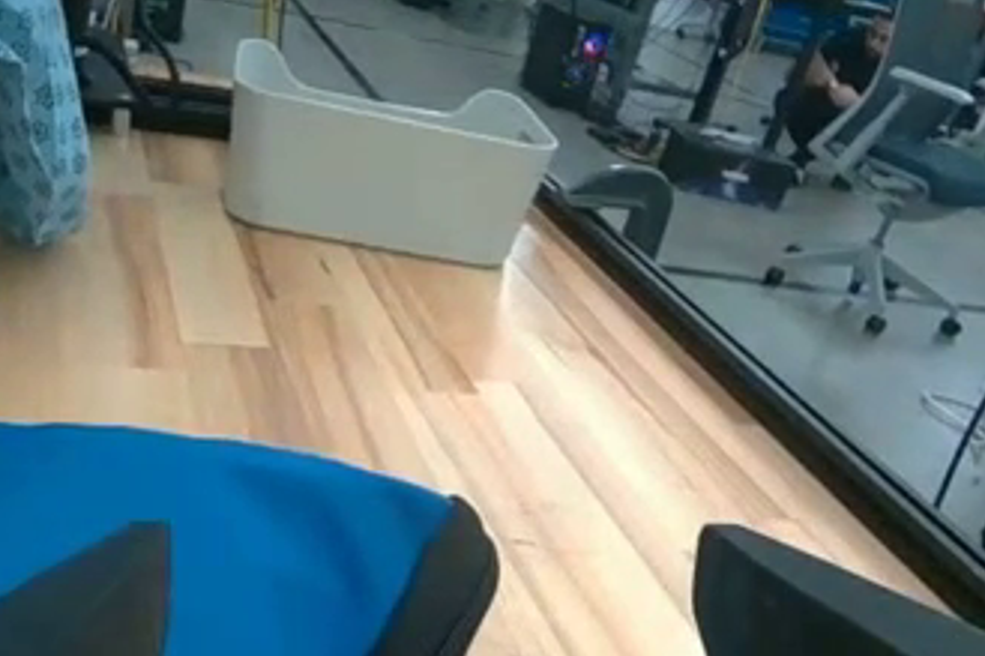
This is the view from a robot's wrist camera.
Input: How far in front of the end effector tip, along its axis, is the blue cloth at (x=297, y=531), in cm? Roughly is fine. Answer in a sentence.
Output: The axial distance from the jaws to the blue cloth at (x=297, y=531) is 11 centimetres.
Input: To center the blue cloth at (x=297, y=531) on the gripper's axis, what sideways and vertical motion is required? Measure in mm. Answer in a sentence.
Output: The alignment correction needed for the blue cloth at (x=297, y=531) in the tool frame is 26 millimetres left and 57 millimetres down.
